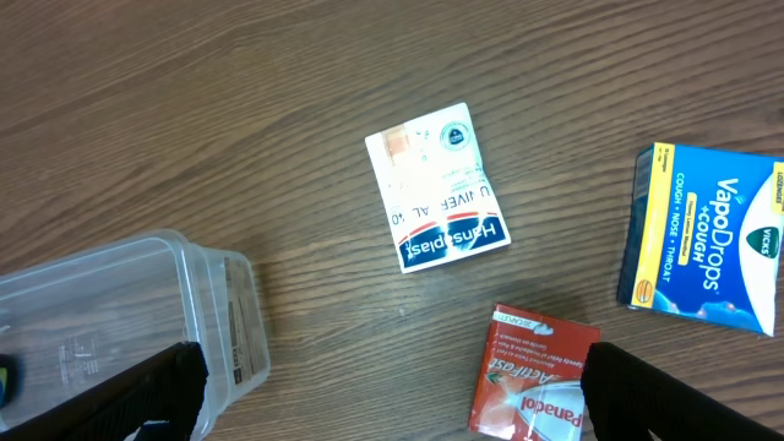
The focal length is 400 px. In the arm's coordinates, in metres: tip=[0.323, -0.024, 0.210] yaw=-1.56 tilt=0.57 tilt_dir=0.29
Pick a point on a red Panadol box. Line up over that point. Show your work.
Red Panadol box: pixel (529, 403)
Spot straight below the gripper: (439, 295)
Error right in the image: about 0.060 m
Error up in the image: about -0.067 m
Image right, in the arm's axes = (cos(yaw), sin(yaw)) = (cos(-1.56), sin(-1.56)) = (0.011, -1.000)
Image up, in the arm's axes = (-sin(yaw), cos(yaw)) = (1.000, 0.011)
Move = error right * image right + error up * image up = 0.060 * (0.011, -1.000) + (-0.067) * (1.000, 0.011) = (-0.066, -0.061) m
Goal = tip + move = (0.323, -0.024) + (-0.066, -0.061) = (0.257, -0.085) m
Distance to move = sqrt((-0.066)^2 + (-0.061)^2) = 0.090 m
Already lined up (within 0.02 m)? 0.090 >= 0.02, so no
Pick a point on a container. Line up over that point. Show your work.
Container: pixel (151, 292)
Spot straight below the gripper: (439, 295)
Error right in the image: about -0.263 m
Error up in the image: about -0.002 m
Image right, in the arm's axes = (cos(yaw), sin(yaw)) = (cos(-1.56), sin(-1.56)) = (0.011, -1.000)
Image up, in the arm's axes = (-sin(yaw), cos(yaw)) = (1.000, 0.011)
Move = error right * image right + error up * image up = -0.263 * (0.011, -1.000) + (-0.002) * (1.000, 0.011) = (-0.005, 0.263) m
Goal = tip + move = (0.323, -0.024) + (-0.005, 0.263) = (0.318, 0.239) m
Distance to move = sqrt((-0.005)^2 + 0.263^2) = 0.263 m
Already lined up (within 0.02 m)? 0.263 >= 0.02, so no
